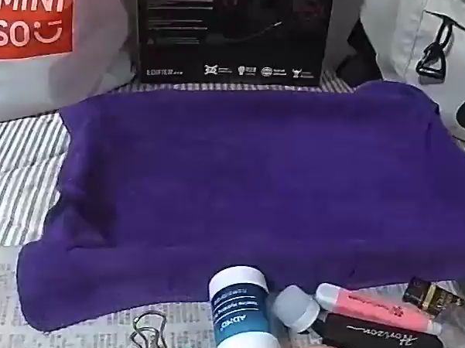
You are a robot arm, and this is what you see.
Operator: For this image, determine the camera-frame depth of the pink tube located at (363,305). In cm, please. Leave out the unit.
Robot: 29.6
